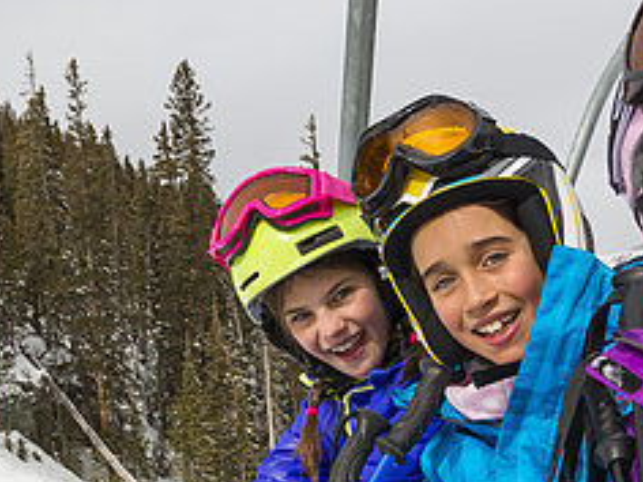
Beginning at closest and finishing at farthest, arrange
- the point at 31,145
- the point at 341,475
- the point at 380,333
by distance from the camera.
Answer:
the point at 341,475, the point at 380,333, the point at 31,145

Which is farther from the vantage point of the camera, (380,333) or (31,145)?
(31,145)

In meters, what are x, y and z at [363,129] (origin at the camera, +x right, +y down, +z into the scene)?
(0.13, -0.33, 2.74)

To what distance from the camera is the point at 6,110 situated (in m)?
58.8

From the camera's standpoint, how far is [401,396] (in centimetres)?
259

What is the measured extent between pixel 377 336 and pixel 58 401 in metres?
30.4

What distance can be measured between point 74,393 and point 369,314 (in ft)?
107

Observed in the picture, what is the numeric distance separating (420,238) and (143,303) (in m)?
38.0

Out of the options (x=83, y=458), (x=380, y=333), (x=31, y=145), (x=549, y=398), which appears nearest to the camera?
(x=549, y=398)

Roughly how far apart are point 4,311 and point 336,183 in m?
30.2

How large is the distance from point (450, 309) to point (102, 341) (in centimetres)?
3269

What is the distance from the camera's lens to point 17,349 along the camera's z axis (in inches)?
1260

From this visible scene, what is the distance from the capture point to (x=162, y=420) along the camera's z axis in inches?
1521

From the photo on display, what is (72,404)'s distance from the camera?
32245mm

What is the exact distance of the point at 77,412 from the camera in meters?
31.7

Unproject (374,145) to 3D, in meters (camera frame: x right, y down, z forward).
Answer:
(0.16, -0.28, 2.72)

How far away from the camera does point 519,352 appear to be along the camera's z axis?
2145 millimetres

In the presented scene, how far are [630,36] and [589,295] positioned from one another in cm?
63

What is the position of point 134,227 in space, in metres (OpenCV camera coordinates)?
(-8.31, -0.50, 40.44)

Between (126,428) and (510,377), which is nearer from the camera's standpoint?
(510,377)

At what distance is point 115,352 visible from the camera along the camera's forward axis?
117 ft

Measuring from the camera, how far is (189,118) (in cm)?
4148
